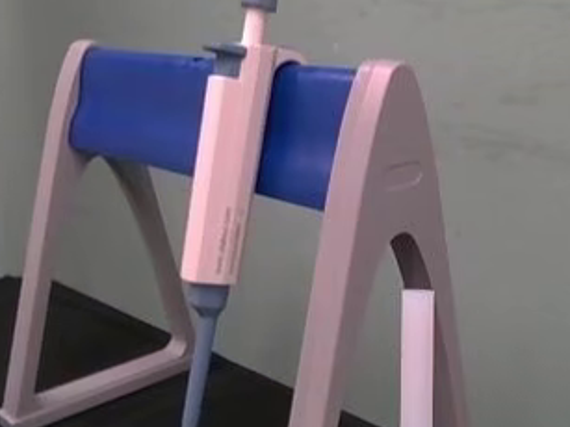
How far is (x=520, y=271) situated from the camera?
2.376 feet

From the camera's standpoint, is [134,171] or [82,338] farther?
[82,338]

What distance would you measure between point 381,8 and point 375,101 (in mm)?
494

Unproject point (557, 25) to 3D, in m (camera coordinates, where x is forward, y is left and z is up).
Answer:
(0.643, -0.249, 0.173)

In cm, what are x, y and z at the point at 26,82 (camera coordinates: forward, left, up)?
(134.8, 45.3, 23.3)

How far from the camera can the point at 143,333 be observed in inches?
27.91

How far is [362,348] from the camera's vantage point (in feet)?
2.917

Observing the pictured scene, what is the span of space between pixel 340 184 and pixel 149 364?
0.344 m

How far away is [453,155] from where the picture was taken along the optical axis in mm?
751

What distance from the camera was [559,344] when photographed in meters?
0.710

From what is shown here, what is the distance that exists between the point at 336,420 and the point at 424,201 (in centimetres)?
11.1

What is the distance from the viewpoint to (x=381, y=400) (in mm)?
886

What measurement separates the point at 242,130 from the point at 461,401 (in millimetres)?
199

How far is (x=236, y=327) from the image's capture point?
1057 millimetres

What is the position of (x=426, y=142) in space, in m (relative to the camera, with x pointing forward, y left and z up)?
(0.342, -0.067, 0.034)

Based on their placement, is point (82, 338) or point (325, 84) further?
point (82, 338)

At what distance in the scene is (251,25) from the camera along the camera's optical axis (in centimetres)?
36.2

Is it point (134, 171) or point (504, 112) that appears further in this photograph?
point (504, 112)

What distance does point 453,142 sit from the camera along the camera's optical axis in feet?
2.455

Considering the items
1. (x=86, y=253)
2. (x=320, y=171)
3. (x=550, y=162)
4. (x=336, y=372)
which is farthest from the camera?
(x=86, y=253)

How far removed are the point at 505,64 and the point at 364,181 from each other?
0.431m

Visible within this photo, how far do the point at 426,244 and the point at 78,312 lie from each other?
492mm

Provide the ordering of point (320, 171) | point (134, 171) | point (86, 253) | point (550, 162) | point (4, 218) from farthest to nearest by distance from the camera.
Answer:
point (4, 218), point (86, 253), point (550, 162), point (134, 171), point (320, 171)
